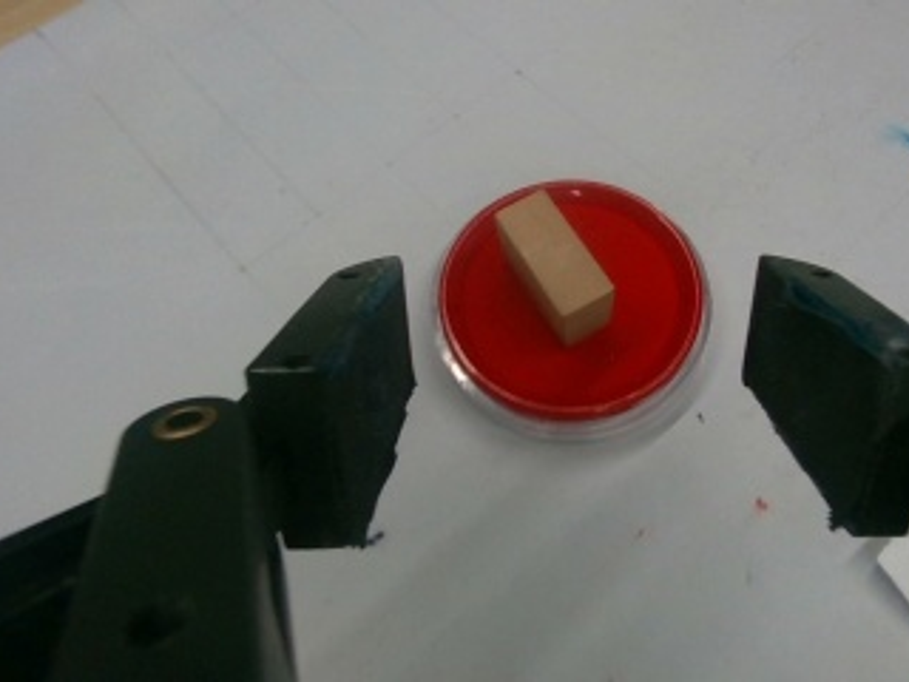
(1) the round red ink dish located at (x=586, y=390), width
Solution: 7.6cm
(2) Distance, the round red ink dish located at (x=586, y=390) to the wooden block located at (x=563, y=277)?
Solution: 3.3cm
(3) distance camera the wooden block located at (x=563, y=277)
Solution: 15.2cm
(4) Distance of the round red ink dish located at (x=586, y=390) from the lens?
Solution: 16.6cm
